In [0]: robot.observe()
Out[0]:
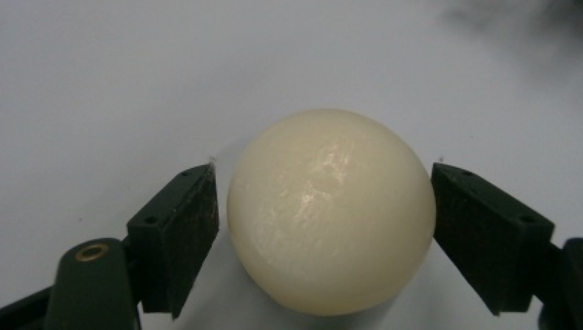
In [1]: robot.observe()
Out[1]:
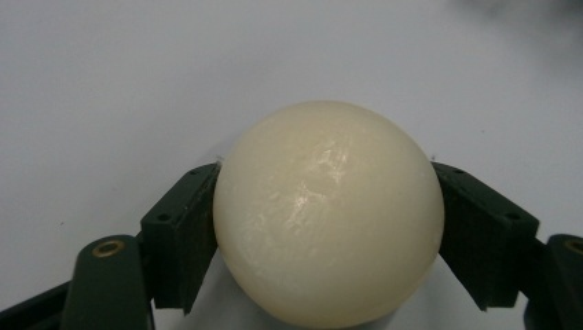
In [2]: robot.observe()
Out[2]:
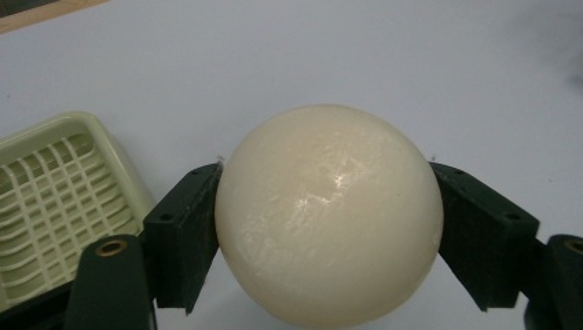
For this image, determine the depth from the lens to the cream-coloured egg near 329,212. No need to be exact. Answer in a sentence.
Looking through the camera, the cream-coloured egg near 329,212 is about 72 mm away.

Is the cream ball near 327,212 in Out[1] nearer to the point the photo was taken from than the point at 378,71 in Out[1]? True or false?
True.

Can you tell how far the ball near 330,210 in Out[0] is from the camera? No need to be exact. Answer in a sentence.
From the lens, the ball near 330,210 in Out[0] is about 87 mm away.

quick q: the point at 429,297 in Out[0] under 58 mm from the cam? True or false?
False.

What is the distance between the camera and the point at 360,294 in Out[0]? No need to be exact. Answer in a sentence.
The point at 360,294 in Out[0] sits 84 mm from the camera.

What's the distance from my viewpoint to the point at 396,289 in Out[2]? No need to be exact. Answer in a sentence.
The distance between the lens and the point at 396,289 in Out[2] is 70 mm.

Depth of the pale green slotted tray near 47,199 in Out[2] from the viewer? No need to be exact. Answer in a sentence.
In camera coordinates, the pale green slotted tray near 47,199 in Out[2] has a depth of 178 mm.

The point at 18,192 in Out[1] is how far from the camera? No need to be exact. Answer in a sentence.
The estimated depth of the point at 18,192 in Out[1] from the camera is 113 mm.

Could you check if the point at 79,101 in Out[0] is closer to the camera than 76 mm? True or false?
False.

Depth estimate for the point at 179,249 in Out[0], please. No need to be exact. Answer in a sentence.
The distance between the camera and the point at 179,249 in Out[0] comes out to 70 mm.

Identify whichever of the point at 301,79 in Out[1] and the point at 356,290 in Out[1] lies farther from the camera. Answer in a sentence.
Of the point at 301,79 in Out[1] and the point at 356,290 in Out[1], the one sitting further away is the point at 301,79 in Out[1].

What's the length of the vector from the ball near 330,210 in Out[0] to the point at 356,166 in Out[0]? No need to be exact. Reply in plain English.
Straight-line distance, the ball near 330,210 in Out[0] to the point at 356,166 in Out[0]: 17 mm.

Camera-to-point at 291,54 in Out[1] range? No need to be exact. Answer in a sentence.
The estimated depth of the point at 291,54 in Out[1] from the camera is 149 mm.

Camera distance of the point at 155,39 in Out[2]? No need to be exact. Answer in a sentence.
The range from the camera to the point at 155,39 in Out[2] is 283 mm.

